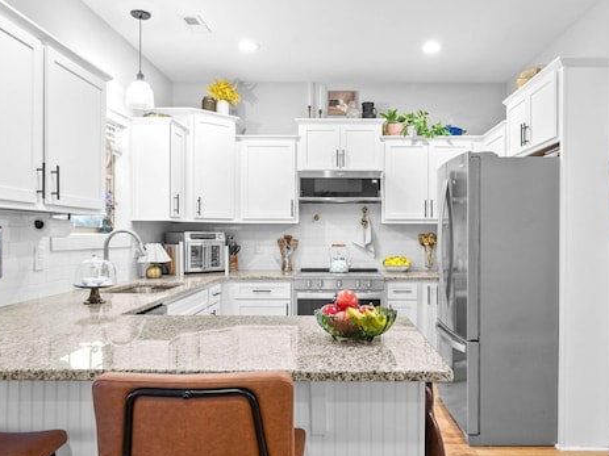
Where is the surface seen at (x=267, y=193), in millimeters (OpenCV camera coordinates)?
(-339, -321, 4883)

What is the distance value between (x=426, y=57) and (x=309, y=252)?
215 cm

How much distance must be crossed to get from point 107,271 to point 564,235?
262cm

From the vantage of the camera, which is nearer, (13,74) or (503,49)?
(13,74)

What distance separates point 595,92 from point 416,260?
8.25ft

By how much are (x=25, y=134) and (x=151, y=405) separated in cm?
160

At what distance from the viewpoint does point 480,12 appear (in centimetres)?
339

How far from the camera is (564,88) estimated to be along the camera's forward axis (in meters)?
2.94

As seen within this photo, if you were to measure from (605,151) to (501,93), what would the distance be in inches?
87.8

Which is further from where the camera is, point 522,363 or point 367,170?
point 367,170

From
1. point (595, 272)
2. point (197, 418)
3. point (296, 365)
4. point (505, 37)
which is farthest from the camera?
point (505, 37)

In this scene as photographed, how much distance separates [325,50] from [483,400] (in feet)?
9.45

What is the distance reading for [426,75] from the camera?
15.7 feet

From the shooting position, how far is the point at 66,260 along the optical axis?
3290mm

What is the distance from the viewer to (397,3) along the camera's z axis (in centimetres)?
329

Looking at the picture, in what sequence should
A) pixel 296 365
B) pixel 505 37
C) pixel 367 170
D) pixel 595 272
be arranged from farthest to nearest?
pixel 367 170 → pixel 505 37 → pixel 595 272 → pixel 296 365

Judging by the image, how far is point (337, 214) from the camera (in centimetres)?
517

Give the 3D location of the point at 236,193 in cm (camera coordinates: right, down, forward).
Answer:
(-63, -32, 490)

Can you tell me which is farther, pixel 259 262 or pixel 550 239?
pixel 259 262

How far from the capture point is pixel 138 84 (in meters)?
3.53

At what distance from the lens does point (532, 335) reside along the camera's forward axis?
9.94ft

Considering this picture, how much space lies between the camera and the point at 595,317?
2950 millimetres

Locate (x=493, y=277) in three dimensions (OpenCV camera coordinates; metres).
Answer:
(1.15, 0.30, 3.04)
